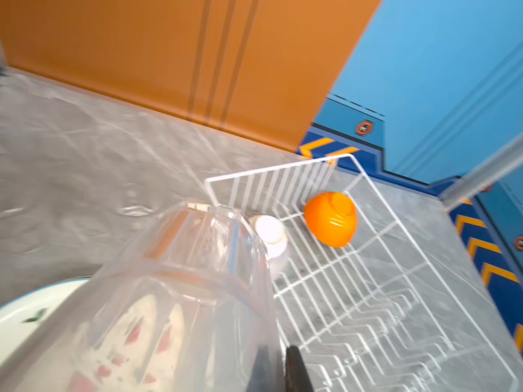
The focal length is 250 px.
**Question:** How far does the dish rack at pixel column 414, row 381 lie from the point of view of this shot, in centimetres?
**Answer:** 44.9cm

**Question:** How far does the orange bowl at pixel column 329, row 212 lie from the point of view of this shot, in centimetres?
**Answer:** 48.0cm

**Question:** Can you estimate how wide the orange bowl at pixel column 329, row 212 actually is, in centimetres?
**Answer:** 10.0cm

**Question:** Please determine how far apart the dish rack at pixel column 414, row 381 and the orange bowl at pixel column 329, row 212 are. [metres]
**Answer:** 0.319m

